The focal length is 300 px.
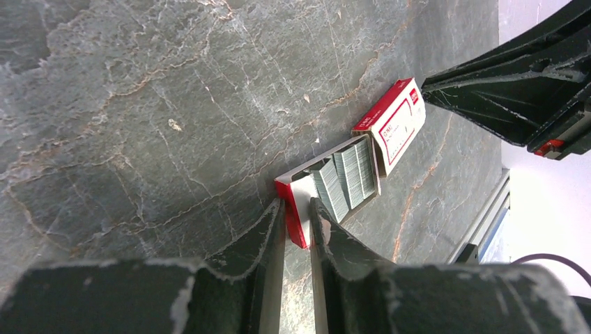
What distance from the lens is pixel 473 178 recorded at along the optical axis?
0.375m

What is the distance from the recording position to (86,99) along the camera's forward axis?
0.309ft

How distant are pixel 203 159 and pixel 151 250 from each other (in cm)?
4.0

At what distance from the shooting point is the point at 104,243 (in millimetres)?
101

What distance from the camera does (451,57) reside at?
0.299m

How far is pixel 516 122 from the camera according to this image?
21.2 cm

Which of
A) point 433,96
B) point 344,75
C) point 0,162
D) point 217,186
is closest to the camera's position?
point 0,162

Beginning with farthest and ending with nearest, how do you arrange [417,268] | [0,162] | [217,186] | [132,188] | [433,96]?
[433,96] > [217,186] > [132,188] > [0,162] > [417,268]

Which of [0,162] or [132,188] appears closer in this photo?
[0,162]

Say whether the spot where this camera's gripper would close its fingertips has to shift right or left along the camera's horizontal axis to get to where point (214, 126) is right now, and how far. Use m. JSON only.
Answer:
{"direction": "left", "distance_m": 0.034}

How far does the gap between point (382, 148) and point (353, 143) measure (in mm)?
22

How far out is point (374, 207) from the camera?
0.711ft

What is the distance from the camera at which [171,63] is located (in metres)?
0.111

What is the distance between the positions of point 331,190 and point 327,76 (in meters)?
0.065

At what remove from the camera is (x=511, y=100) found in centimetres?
20.1

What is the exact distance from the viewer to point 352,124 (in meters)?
0.192

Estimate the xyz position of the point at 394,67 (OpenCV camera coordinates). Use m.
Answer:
(0.070, -0.075, 0.223)

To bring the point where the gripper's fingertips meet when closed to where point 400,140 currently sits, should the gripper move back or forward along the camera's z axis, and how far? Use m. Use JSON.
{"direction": "forward", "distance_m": 0.050}

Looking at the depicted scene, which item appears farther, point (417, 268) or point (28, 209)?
point (28, 209)

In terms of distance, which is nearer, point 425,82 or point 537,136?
point 537,136

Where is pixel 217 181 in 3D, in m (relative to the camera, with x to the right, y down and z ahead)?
(-0.035, 0.006, 0.128)

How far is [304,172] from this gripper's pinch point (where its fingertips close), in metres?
0.017

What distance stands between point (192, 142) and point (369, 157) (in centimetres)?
10.5

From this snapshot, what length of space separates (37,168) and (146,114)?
35 mm

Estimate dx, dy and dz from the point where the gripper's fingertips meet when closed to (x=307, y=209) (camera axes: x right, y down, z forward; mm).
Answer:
(6, 2, 0)

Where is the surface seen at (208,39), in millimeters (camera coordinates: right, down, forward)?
(-37, -52, 121)
